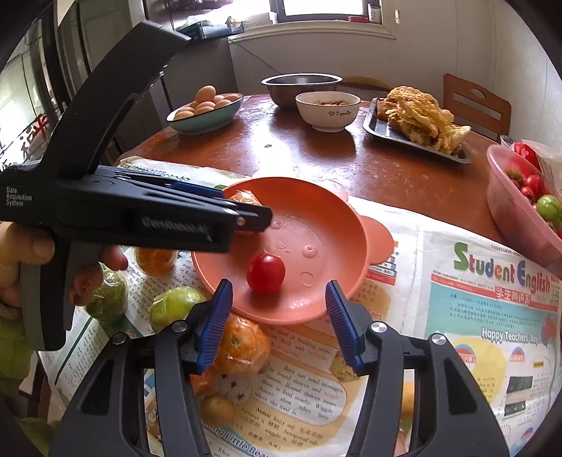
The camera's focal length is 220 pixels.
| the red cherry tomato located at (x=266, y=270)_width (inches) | 1.0 |
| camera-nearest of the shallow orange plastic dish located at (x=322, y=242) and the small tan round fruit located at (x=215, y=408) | small tan round fruit |
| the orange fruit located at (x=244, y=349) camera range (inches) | 4.2 |
